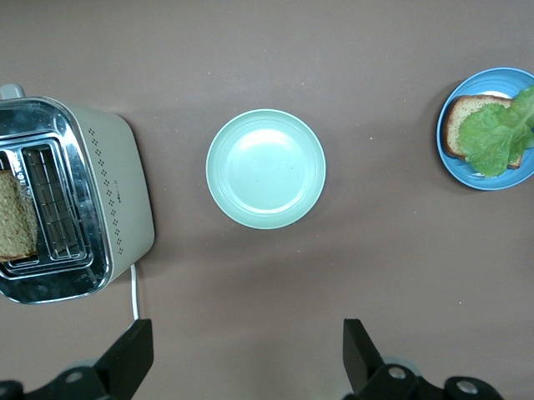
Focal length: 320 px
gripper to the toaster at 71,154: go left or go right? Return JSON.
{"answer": "left"}
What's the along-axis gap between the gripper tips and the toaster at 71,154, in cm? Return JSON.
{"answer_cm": 22.1}
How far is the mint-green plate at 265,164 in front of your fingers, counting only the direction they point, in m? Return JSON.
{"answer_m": 0.400}
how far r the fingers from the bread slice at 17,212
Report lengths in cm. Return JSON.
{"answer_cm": 37.2}
